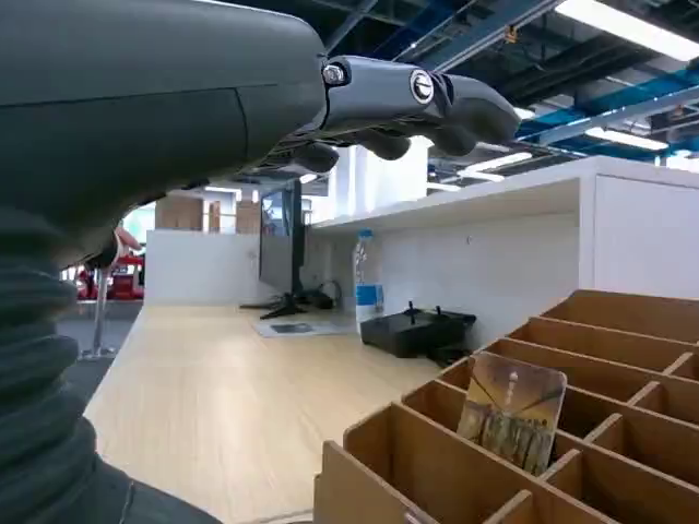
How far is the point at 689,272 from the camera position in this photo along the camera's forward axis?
1.466 feet

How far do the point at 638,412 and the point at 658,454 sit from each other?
0.053ft

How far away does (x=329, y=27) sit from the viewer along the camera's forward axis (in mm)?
3592

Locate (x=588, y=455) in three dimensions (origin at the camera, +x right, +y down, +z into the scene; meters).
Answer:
(0.088, 0.072, 0.167)

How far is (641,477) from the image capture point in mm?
148

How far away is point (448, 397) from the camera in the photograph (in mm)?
250

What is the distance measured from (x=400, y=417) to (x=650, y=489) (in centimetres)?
12.0

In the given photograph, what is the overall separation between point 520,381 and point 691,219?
1.189 ft

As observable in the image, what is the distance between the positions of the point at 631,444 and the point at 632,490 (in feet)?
0.102

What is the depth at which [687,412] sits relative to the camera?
0.597 feet

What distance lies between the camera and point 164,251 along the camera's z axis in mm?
1635

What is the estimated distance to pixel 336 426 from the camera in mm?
469

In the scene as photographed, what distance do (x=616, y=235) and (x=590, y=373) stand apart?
231 millimetres

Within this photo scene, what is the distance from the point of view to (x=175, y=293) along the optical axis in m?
1.640

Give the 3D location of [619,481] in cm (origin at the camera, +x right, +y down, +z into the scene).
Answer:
(9.3, 7.6, 15.5)

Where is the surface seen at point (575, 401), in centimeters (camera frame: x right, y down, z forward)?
(10.1, 6.3, 20.4)

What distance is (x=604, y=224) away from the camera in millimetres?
396
